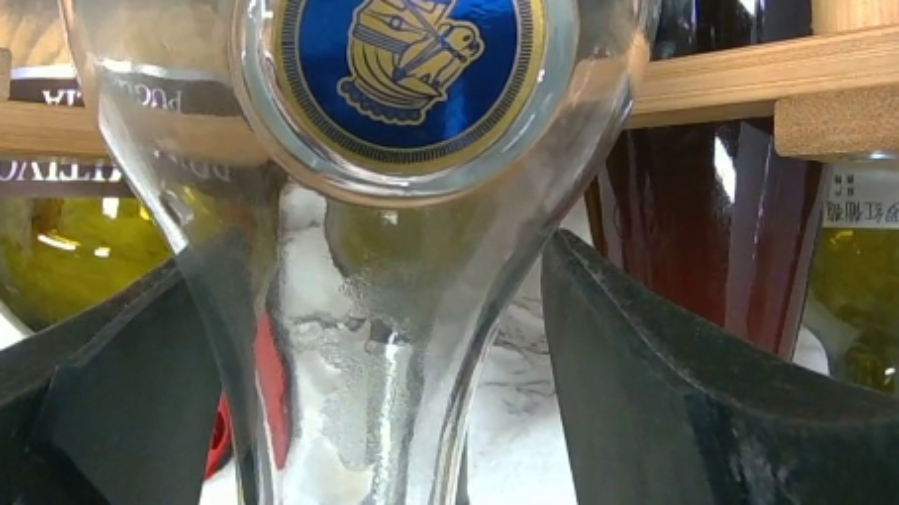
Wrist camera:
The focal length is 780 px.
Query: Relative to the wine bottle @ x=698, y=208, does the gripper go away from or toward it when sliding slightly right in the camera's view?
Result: toward
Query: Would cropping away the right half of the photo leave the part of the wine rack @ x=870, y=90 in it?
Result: no
